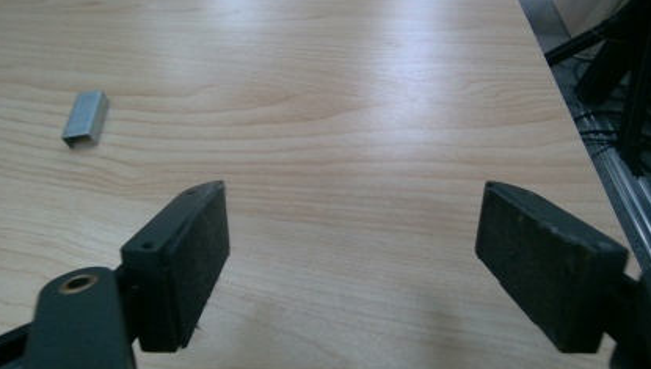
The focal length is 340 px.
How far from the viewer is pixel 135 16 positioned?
0.850ft

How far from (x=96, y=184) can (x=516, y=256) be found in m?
0.167

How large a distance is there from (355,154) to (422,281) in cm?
6.7

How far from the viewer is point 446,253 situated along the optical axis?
5.17 inches

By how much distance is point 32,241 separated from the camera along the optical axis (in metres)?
0.136

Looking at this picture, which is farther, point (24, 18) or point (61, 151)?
point (24, 18)

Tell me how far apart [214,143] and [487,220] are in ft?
0.427

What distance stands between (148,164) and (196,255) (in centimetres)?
10.7

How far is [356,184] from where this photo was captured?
0.502ft

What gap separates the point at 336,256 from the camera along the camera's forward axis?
131 millimetres

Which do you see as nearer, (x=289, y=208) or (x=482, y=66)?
(x=289, y=208)

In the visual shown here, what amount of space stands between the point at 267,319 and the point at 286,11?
230mm

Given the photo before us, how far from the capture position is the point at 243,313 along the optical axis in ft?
0.386

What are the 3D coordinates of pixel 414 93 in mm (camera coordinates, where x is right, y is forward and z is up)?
(51, 194, 52)

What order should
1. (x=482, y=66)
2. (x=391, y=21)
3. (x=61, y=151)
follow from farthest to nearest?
1. (x=391, y=21)
2. (x=482, y=66)
3. (x=61, y=151)

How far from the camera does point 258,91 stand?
0.197 metres

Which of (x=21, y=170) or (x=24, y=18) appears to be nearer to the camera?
(x=21, y=170)

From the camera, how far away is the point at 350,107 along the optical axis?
187mm

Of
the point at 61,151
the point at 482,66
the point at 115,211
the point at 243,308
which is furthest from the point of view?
the point at 482,66

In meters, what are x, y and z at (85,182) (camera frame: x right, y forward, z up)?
(-0.110, 0.155, 0.001)

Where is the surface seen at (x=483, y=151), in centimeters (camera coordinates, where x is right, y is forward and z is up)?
(7.7, 16.5, 1.6)

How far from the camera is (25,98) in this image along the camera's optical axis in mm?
196

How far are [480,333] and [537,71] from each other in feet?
0.560
